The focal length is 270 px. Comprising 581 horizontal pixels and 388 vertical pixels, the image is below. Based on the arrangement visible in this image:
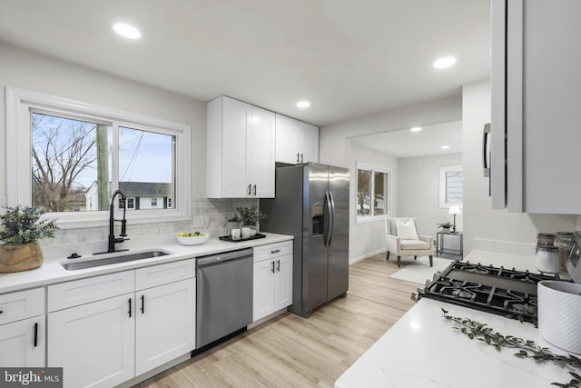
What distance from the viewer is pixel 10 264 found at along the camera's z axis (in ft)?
5.58

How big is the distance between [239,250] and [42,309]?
1451 millimetres

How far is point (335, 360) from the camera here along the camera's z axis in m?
2.30

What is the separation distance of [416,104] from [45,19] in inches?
135

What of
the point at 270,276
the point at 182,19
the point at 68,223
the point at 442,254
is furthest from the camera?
the point at 442,254

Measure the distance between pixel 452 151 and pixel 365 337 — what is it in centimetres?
551

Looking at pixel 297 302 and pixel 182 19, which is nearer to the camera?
pixel 182 19

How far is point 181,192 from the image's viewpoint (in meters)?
2.96

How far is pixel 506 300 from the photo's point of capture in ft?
3.94

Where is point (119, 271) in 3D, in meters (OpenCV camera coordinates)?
(-1.18, 0.53, 1.88)

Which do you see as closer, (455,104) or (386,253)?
(455,104)

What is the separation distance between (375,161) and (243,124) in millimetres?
4134

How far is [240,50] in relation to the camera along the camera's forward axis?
2.07 metres

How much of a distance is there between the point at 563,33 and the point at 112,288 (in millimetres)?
2388

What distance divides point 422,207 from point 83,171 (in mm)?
7154

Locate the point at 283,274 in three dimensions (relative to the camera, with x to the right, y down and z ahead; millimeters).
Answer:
(-78, 931, 3135)

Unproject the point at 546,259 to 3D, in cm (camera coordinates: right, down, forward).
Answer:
(150, 38, 160)

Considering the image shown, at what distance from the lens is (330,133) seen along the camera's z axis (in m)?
4.22

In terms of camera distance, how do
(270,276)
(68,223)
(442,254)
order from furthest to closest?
1. (442,254)
2. (270,276)
3. (68,223)

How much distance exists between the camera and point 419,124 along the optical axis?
329cm

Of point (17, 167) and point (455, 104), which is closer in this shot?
point (17, 167)

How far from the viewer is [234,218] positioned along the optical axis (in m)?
3.22

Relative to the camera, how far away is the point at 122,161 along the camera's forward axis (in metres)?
2.63
